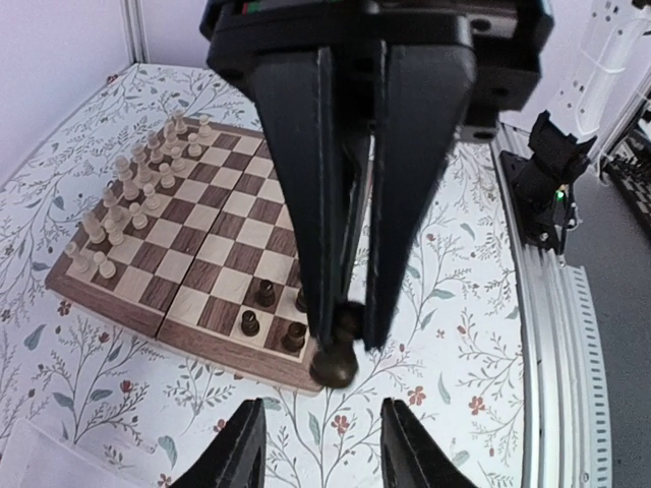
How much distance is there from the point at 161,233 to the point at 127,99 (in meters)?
0.34

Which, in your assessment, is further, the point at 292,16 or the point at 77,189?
the point at 77,189

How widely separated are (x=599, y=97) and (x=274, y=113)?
40.0 centimetres

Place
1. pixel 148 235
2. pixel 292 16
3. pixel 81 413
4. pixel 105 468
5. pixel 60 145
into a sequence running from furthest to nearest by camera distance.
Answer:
pixel 60 145 > pixel 148 235 > pixel 81 413 > pixel 105 468 > pixel 292 16

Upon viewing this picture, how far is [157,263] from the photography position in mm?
297

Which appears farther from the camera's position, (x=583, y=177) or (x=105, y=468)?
(x=583, y=177)

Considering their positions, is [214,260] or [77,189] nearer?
[214,260]

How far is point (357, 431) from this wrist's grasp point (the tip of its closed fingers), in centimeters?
19.8

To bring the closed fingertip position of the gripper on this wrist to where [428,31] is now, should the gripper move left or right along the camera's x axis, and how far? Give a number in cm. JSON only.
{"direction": "right", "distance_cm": 2.4}

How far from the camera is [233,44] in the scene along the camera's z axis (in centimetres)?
8.2

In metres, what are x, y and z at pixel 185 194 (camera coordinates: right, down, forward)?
(-0.147, -0.048, 0.351)

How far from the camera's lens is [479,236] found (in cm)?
40.9

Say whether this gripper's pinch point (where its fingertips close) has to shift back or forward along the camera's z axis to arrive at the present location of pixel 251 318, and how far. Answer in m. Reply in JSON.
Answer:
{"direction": "forward", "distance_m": 0.162}

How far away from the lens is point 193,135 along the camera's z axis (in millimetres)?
376

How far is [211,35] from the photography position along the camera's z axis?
0.09m

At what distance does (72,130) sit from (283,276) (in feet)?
1.43

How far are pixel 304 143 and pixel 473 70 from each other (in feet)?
0.14

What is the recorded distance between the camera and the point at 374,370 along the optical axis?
0.29m

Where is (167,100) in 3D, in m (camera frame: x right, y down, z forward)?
(-0.255, -0.229, 0.501)

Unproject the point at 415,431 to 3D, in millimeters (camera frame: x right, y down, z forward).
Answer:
(22, 46, 73)

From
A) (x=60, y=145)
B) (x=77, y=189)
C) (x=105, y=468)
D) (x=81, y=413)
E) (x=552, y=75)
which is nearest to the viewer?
(x=105, y=468)

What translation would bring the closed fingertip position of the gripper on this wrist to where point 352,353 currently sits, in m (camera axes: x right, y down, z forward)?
(0.009, -0.018, 0.006)

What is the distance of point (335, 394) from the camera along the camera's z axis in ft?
0.90

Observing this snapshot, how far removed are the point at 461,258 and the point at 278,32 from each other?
0.36 m

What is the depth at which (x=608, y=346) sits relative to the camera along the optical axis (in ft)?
1.07

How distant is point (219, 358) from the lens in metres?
0.26

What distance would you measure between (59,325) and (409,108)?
0.36 meters
